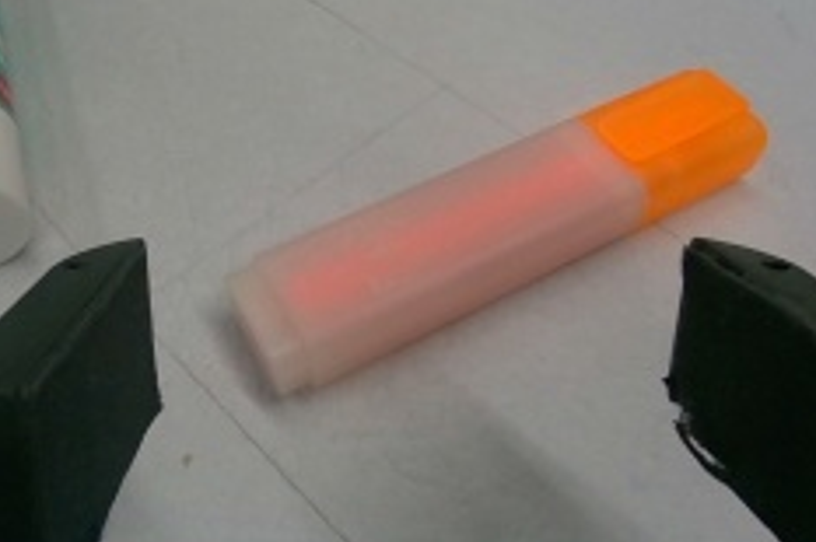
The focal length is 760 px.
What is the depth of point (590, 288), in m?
0.153
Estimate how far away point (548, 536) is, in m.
0.124
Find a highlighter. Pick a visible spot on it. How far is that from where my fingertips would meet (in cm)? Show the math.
Where the fingertips would meet: at (405, 288), depth ≈ 11.2 cm
Highlighter: at (499, 222), depth ≈ 14.4 cm
Forward = object depth - fingertip depth = 14.4 - 11.2 = 3.2 cm
Right of the fingertips ≈ 2.0 cm
Down from the fingertips ≈ -1.1 cm
Total distance = √(forward² + right² + down²) = √(3.2² + 2.0² + (-1.1)²) = 3.9 cm
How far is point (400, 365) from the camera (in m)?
0.142
